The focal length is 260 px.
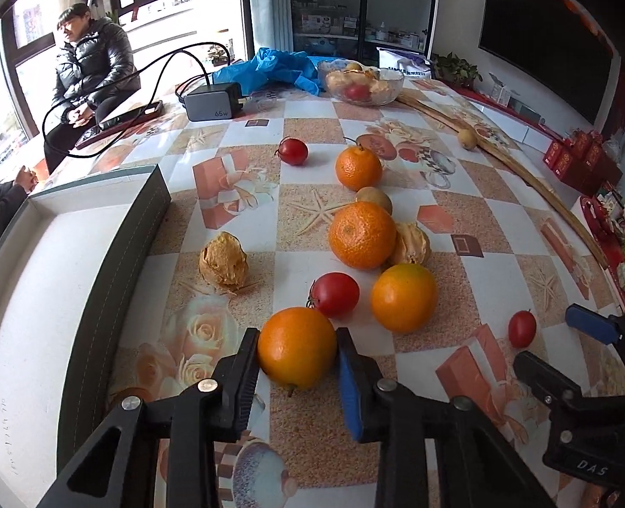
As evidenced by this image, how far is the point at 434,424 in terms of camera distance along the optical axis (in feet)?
0.198

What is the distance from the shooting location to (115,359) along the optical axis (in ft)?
0.352

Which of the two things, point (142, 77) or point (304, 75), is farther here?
point (142, 77)

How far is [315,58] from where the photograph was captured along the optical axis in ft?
3.507

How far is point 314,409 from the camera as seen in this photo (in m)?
0.105

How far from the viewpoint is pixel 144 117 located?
0.977 feet

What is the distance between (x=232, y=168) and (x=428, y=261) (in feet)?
0.562

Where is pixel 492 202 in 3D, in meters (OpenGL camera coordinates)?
(0.175, 0.052, -0.205)

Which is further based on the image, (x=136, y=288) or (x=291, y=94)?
(x=291, y=94)

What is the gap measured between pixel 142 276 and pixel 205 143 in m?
0.163

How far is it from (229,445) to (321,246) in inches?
4.84

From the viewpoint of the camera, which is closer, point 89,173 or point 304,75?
point 89,173

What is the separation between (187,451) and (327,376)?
8.1 cm

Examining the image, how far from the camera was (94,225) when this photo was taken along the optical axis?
166mm

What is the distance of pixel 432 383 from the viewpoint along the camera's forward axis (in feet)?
0.368

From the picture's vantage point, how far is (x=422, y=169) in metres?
0.222

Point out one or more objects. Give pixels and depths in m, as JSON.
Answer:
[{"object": "orange", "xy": [296, 346], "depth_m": 0.094}, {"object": "patterned table", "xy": [324, 431], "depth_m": 0.098}, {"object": "blue plastic bag", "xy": [267, 67], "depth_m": 0.298}]

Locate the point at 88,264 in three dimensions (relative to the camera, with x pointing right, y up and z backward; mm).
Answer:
(-167, -5, -142)
